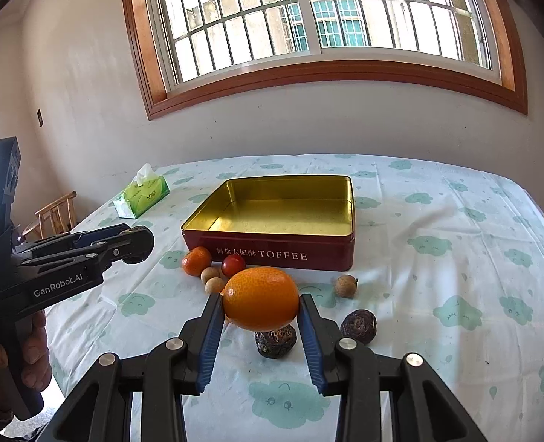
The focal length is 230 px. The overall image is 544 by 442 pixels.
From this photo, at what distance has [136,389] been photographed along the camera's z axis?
55mm

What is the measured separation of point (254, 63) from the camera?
0.769 metres

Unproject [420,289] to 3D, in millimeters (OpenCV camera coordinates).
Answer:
(176, 76, 223)

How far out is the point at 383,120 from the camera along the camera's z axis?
0.623 meters

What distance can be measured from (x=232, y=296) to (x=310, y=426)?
0.445 feet

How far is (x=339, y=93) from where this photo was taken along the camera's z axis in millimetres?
632

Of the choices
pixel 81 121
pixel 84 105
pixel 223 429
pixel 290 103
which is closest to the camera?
pixel 223 429

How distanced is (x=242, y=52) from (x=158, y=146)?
0.608 metres

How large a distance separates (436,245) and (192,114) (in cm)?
94.0

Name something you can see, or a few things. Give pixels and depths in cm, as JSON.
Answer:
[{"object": "red tomato", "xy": [233, 265], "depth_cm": 27.9}, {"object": "orange mandarin", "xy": [260, 303], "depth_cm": 10.9}]

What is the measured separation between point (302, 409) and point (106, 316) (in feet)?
0.948

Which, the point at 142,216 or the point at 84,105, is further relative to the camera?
the point at 84,105

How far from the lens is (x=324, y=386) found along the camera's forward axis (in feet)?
0.198

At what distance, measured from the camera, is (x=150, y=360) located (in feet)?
0.196

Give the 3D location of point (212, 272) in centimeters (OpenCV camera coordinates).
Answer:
(-7.5, 6.4, 27.9)

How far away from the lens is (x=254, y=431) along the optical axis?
0.428ft

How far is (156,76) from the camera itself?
84.6 cm

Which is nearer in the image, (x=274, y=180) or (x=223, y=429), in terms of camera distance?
(x=223, y=429)
